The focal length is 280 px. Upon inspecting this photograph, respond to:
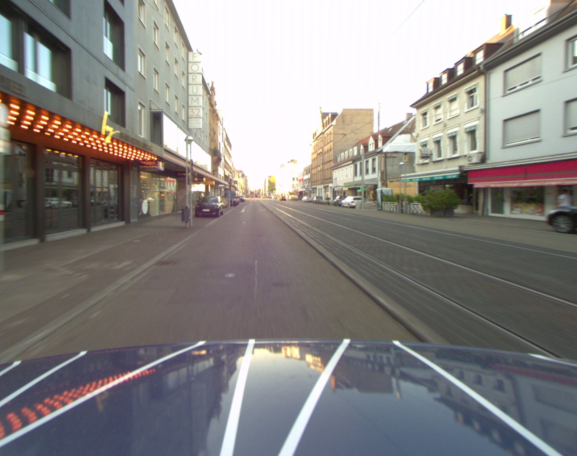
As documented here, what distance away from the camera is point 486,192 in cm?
2161

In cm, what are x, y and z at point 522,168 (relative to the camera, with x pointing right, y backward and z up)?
(1280, -1730, 346)

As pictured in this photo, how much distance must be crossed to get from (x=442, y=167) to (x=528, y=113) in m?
8.04

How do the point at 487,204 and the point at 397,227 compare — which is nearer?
the point at 397,227

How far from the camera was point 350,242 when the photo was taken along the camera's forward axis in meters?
9.57

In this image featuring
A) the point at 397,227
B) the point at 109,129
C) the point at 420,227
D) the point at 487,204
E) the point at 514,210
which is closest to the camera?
the point at 109,129

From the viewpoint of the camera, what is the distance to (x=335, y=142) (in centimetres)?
5847

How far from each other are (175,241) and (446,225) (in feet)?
47.4

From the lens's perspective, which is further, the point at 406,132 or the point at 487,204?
the point at 406,132

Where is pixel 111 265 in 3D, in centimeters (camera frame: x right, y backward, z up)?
(-430, -639, -92)

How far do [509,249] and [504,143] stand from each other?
48.4 ft

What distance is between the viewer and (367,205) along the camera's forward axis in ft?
114

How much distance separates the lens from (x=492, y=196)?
2130 cm

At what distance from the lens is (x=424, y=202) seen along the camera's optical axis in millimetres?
21446

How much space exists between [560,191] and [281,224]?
15031mm

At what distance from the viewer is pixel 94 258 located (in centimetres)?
692

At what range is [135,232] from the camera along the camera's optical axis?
11619 mm

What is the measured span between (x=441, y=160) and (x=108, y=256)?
26991 mm

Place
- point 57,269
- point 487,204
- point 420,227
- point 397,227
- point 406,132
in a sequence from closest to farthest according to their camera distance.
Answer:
point 57,269
point 397,227
point 420,227
point 487,204
point 406,132

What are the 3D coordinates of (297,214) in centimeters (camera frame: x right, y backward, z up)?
(50, -2201, 109)

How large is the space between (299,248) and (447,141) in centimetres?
2241

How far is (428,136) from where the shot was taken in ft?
90.3
